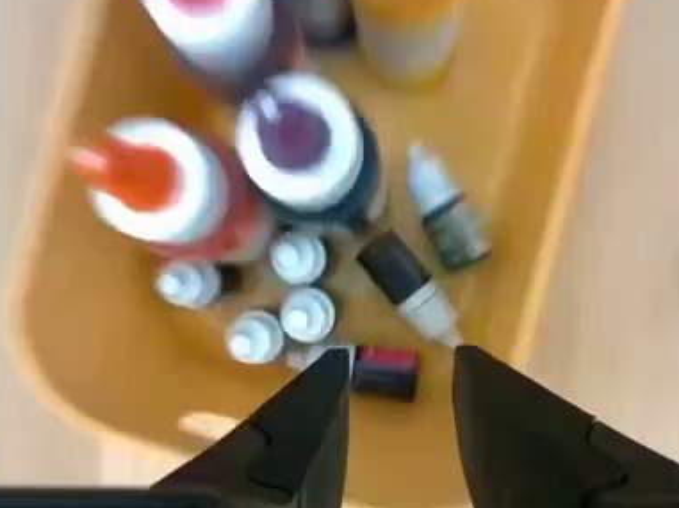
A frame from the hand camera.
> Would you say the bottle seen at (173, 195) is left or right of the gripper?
Left.
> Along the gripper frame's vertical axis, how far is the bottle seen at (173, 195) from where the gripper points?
Up by 1.1 inches.
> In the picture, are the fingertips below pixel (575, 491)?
No.
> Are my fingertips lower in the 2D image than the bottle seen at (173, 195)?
Yes.
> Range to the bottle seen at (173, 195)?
Approximately 4.9 inches.
